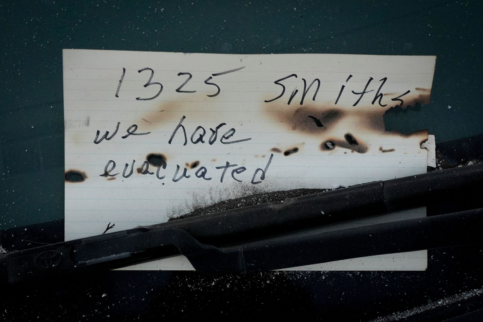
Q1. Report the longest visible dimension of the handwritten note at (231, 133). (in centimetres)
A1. 18.8 centimetres.

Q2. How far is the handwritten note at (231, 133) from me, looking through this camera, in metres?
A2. 0.193 metres.

